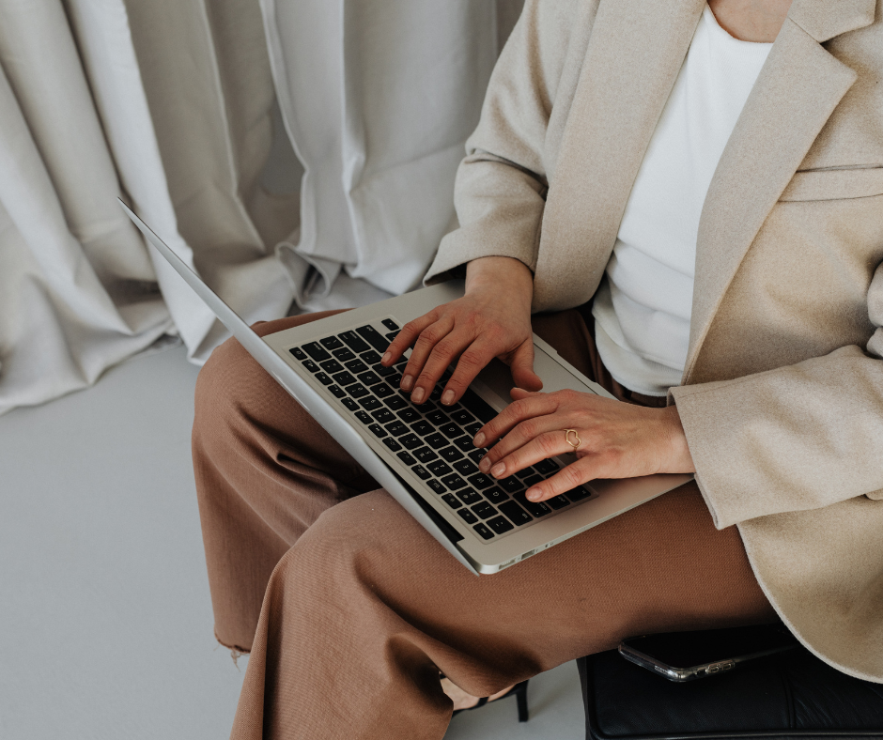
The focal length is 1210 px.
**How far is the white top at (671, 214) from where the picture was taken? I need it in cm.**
Close to 109.0 centimetres.

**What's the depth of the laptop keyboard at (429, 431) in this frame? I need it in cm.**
100.6 centimetres.

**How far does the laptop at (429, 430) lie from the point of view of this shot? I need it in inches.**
Roughly 39.7 inches from the viewpoint.

